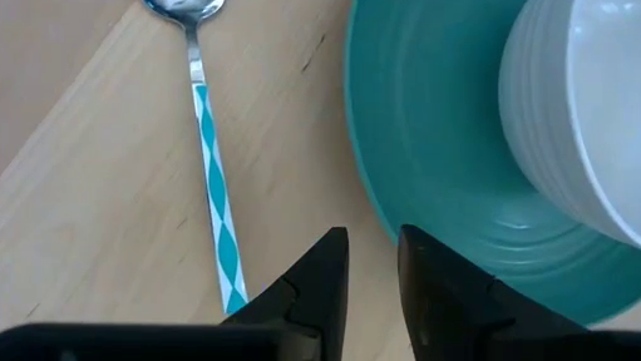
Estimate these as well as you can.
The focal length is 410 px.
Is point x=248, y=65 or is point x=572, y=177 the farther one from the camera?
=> point x=248, y=65
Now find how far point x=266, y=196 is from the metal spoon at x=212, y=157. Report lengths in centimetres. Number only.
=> 3.1
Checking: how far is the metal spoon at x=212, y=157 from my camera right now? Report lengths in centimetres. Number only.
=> 17.4
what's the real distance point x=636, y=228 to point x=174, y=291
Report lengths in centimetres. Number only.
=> 20.4
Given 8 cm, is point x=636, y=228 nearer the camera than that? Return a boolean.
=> false
